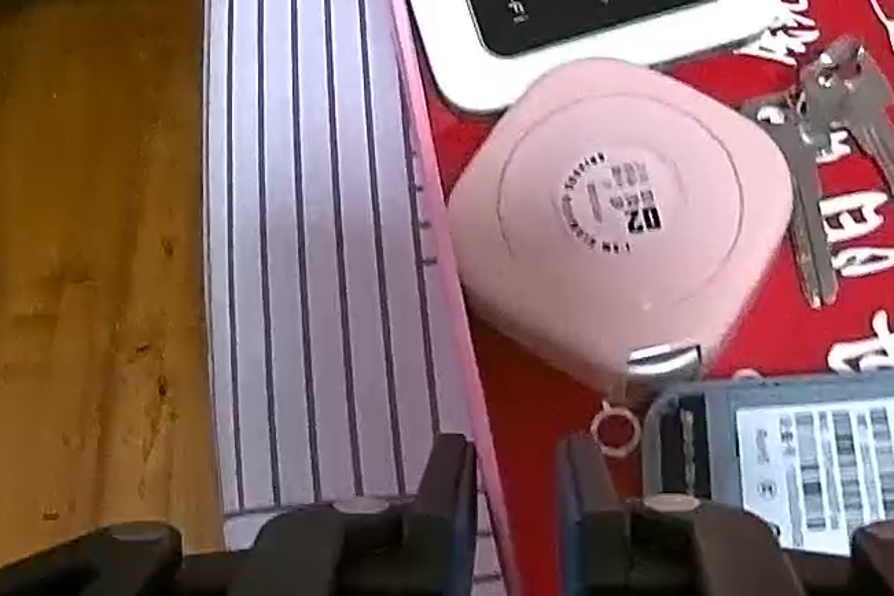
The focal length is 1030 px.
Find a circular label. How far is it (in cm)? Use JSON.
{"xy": [621, 192], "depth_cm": 23.7}
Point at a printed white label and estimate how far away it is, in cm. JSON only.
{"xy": [827, 471], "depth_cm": 21.7}
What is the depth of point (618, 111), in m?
0.25
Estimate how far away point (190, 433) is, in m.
0.92
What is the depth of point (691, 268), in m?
0.23
